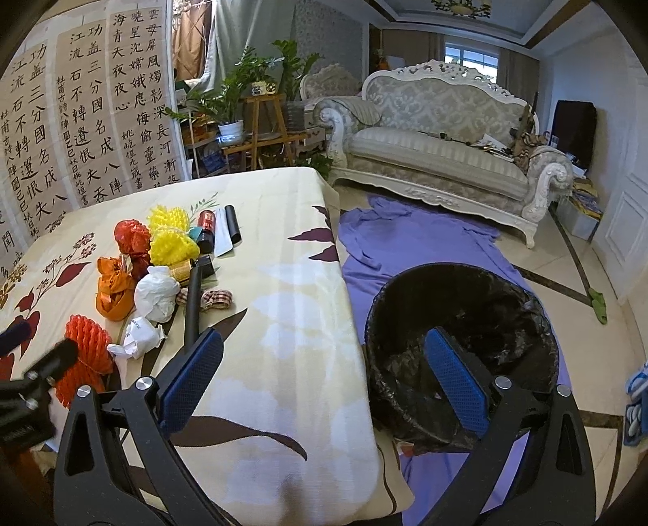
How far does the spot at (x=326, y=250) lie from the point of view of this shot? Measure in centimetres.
25.7cm
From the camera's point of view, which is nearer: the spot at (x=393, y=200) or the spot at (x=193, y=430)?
the spot at (x=193, y=430)
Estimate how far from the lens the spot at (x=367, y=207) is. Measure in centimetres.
163.7cm
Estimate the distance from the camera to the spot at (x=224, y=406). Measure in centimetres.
13.4cm
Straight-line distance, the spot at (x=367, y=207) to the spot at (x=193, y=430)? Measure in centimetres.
163.4cm
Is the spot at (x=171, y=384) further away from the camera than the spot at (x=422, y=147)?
no
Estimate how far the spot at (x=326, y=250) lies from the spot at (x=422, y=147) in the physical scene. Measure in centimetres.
146.8cm
